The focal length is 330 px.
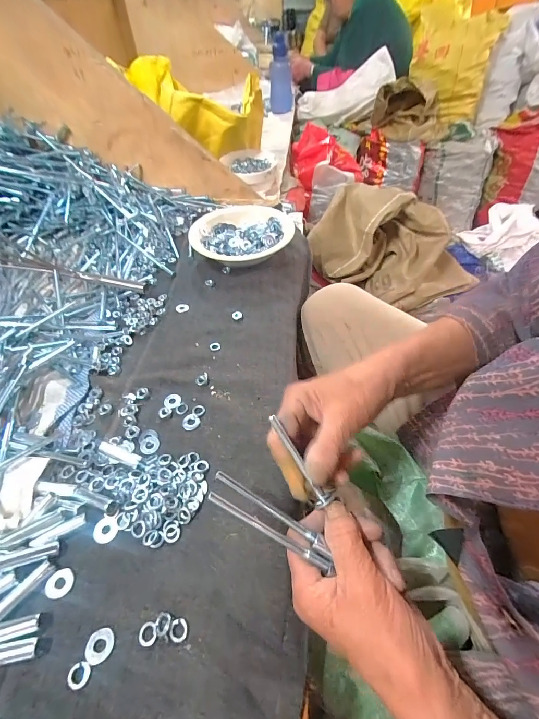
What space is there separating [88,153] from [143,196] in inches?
6.28

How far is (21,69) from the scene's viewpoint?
58.4 cm

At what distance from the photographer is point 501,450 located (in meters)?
0.214

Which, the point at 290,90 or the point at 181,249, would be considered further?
the point at 290,90

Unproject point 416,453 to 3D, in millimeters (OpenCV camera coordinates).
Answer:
(187, 120, 417)

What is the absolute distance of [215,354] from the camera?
0.418 metres

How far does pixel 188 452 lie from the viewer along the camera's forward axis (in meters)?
0.327

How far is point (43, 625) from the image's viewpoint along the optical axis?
0.234 m

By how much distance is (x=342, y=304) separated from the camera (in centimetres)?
49.1

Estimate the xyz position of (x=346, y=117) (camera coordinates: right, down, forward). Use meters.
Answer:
(0.346, -1.088, 1.477)

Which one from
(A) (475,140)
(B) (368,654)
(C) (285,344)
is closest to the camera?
(B) (368,654)

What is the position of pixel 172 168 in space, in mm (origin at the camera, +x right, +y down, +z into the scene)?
(-198, -391, 671)

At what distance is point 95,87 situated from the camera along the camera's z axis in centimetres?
59.8

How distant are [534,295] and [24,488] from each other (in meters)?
0.476

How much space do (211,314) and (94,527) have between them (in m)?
0.289

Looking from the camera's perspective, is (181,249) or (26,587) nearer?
(26,587)

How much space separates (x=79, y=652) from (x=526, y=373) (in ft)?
1.159

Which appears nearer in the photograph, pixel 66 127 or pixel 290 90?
pixel 66 127

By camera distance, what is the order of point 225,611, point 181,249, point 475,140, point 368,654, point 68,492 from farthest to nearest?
point 475,140
point 181,249
point 68,492
point 225,611
point 368,654

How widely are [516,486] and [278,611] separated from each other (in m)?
0.181

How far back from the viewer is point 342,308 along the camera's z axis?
0.487 metres

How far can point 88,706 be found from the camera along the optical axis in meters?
0.208

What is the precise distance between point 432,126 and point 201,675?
1859mm
